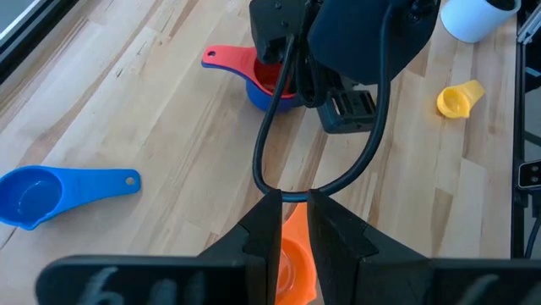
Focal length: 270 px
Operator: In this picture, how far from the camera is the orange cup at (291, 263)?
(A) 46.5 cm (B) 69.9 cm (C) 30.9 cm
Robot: C
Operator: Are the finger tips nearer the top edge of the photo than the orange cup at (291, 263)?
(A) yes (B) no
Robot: A
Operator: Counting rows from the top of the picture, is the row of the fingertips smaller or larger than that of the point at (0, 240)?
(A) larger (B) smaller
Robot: B
